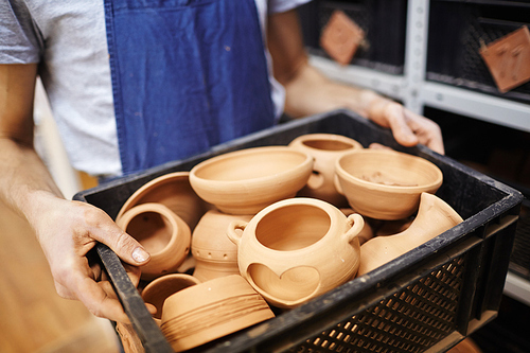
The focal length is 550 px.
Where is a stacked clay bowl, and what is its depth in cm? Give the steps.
Position in the image: (251, 178)
Edge pixels: (193, 188), (312, 168)
Size in the image = √((312 − 193)² + (188 − 168)²) = 121 px
True size ≈ 16.9 cm
Distance from the camera = focal length × true size / size in the image = 550 × 16.9 / 121 = 76.8 cm
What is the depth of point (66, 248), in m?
0.67
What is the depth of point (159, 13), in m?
0.87
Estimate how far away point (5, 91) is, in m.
0.81
